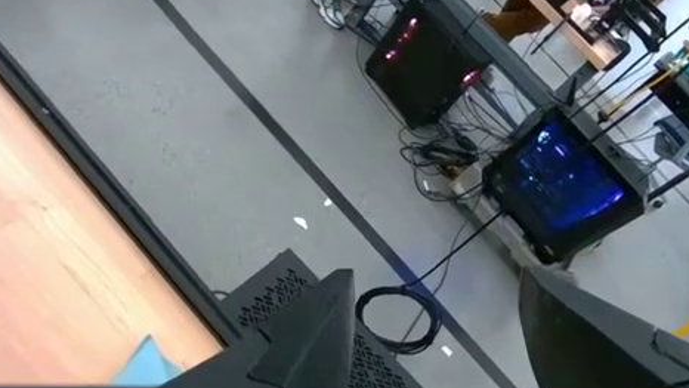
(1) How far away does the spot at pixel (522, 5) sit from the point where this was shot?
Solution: 2.59 meters
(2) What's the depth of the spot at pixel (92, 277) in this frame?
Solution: 0.46 meters
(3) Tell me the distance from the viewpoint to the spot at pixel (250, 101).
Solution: 2.09 meters
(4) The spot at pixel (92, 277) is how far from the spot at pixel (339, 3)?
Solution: 2.73 meters
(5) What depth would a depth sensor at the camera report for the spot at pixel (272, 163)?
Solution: 1.93 meters
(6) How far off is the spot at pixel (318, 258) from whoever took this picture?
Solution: 1.76 meters
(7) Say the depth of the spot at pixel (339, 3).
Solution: 2.90 meters
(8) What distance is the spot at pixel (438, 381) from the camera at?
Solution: 1.70 meters
